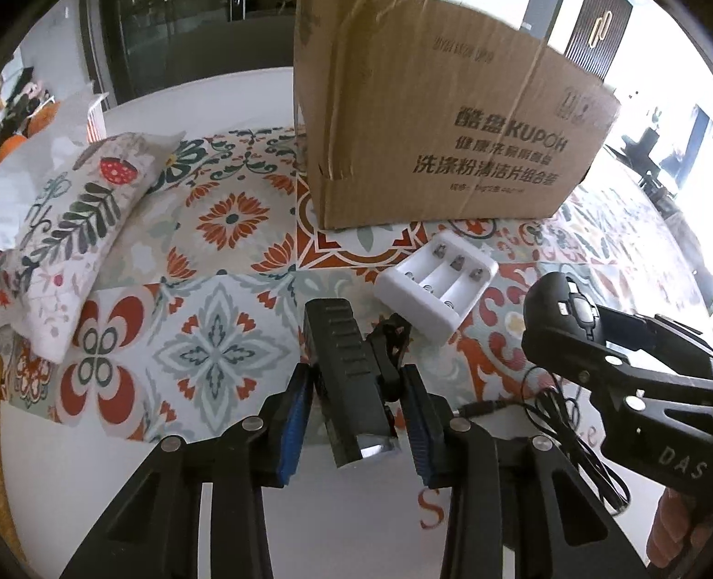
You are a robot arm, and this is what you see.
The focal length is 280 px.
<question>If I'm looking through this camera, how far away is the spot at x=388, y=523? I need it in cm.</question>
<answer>10.1 cm</answer>
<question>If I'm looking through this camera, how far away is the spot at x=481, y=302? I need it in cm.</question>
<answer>17.1 cm</answer>
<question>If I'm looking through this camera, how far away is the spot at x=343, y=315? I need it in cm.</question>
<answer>11.5 cm</answer>
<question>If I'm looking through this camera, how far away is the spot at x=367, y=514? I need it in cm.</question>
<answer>10.3 cm</answer>
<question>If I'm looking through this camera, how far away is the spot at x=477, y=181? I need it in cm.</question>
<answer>16.6 cm</answer>
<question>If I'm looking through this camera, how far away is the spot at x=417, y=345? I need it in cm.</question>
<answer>15.1 cm</answer>
